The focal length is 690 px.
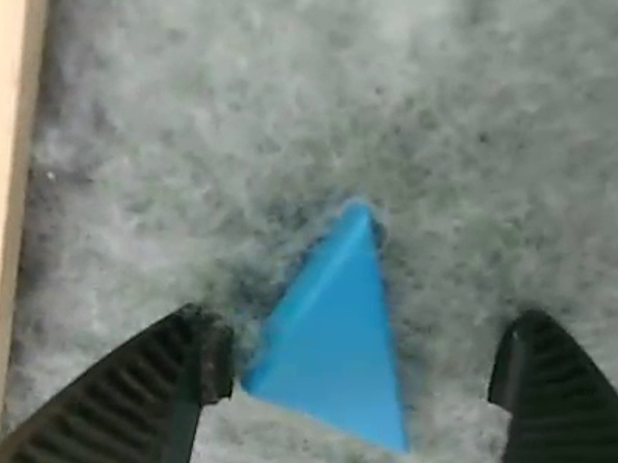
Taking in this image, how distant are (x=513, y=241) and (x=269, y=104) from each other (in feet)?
0.144

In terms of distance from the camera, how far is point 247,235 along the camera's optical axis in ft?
0.361

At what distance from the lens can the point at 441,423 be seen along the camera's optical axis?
0.130 m

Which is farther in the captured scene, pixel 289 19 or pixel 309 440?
pixel 309 440

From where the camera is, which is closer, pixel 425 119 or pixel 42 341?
pixel 425 119

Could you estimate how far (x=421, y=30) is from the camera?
94 millimetres

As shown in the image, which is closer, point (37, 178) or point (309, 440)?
point (37, 178)

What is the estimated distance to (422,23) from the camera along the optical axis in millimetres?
93

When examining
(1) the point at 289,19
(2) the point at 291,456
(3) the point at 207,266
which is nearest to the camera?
(1) the point at 289,19

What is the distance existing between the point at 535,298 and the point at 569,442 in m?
0.030

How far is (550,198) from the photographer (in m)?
0.106

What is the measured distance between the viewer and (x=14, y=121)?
0.092 metres

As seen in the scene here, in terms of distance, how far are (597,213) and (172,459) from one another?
0.072 m

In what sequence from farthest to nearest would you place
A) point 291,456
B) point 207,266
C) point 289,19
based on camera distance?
1. point 291,456
2. point 207,266
3. point 289,19

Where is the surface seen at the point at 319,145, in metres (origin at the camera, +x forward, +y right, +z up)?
(0.102, 0.001, 0.013)

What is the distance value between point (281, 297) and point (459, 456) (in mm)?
49

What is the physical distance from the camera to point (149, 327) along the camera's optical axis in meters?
0.110

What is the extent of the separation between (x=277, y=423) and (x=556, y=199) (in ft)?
0.209

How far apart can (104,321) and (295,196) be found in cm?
4.1

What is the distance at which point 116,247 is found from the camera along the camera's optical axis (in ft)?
0.366

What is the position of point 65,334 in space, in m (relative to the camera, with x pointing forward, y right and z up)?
(0.121, -0.042, -0.018)

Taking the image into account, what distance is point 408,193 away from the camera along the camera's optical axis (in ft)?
0.348

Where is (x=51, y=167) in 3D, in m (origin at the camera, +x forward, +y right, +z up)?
(0.104, -0.039, 0.010)
